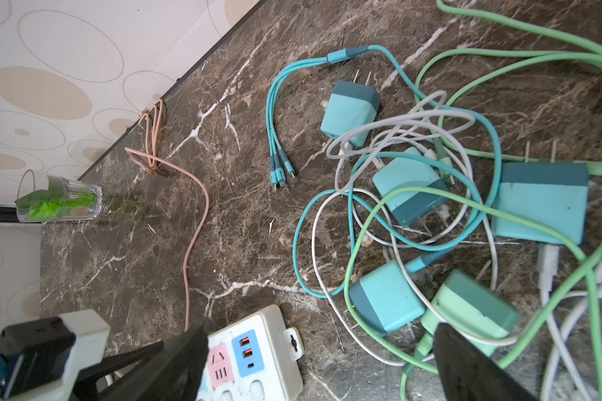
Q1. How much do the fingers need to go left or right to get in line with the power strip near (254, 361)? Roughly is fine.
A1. 6 centimeters to the left or so.

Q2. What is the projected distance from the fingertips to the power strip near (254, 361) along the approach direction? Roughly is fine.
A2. 7 centimeters or so.

